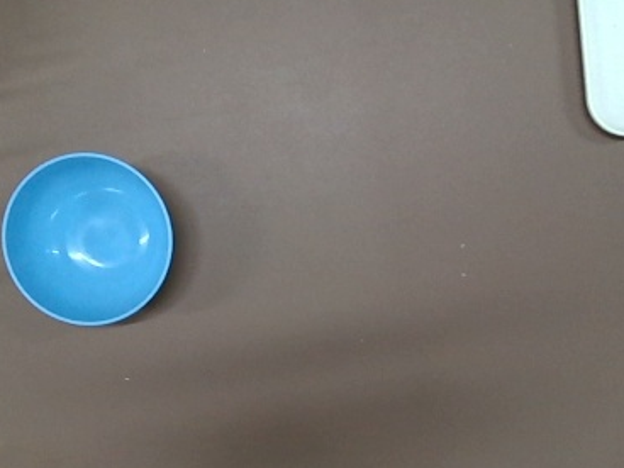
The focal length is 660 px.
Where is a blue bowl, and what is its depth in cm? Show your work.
Position in the image: (87, 226)
Edges: (87, 153), (87, 324)
Span in pixels = 324 - 153 = 171 px
Physical span ≈ 13.7 cm
Distance from the camera = focal length * physical span / span in pixels = 660 * 13.7 / 171 = 52.9 cm
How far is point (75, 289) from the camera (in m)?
0.547
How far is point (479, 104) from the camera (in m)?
0.544
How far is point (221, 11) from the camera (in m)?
0.545
